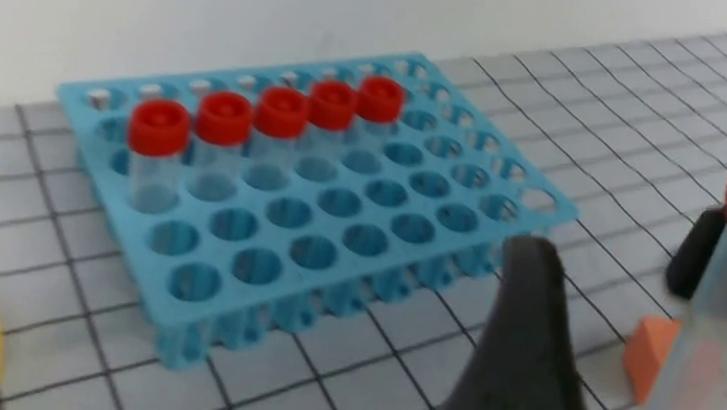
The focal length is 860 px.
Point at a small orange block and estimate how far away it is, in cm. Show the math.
Location: (651, 355)
Endpoints: (630, 383), (661, 317)
Size in pixels = √((661 − 630)² + (383 − 317)²) = 73 px
True size ≈ 4.3 cm
Distance = focal length × true size ÷ size in pixels = 860 × 4.3 ÷ 73 = 50.7 cm
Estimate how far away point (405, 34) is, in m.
0.73
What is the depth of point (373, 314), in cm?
50.1
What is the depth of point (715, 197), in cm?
71.3
